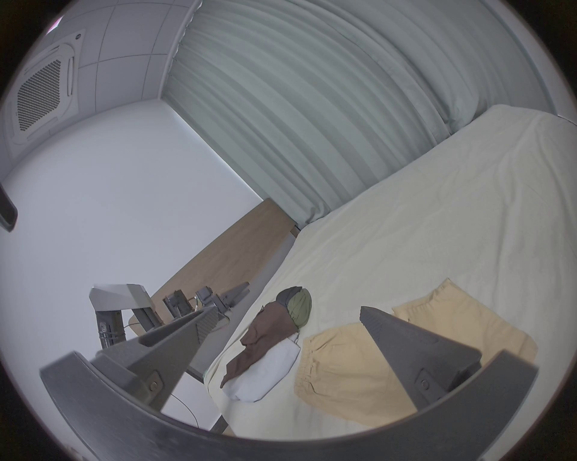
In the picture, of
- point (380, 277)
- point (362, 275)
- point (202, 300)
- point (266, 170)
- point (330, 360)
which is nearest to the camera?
point (330, 360)

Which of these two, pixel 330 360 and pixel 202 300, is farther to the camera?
pixel 202 300

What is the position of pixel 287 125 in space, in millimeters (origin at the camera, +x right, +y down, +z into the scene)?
(-2, -809, 1052)

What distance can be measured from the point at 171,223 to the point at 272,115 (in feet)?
3.709

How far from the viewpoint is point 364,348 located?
0.263 meters

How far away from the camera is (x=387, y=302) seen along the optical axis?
1.092 ft

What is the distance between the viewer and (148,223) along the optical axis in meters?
0.870

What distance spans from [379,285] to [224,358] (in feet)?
2.483

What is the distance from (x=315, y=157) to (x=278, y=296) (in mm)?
1024

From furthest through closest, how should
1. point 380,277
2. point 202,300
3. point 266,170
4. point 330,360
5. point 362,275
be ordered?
point 266,170 → point 362,275 → point 380,277 → point 202,300 → point 330,360

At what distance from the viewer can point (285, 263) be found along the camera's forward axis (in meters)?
1.130

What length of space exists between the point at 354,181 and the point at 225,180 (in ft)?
3.846

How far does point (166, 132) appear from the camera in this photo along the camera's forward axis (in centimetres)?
119.3

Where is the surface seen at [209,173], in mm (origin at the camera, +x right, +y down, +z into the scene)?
(-748, -553, 1343)

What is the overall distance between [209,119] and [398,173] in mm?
1736

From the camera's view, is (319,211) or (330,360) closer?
(330,360)

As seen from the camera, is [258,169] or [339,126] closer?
[339,126]

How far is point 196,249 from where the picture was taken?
1008mm

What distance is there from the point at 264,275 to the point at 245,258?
0.610 ft

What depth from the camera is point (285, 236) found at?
4.765ft

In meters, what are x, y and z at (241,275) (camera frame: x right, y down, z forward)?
(-0.326, 0.313, 1.053)

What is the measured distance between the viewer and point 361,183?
3.708ft

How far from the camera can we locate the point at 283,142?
3.879 feet
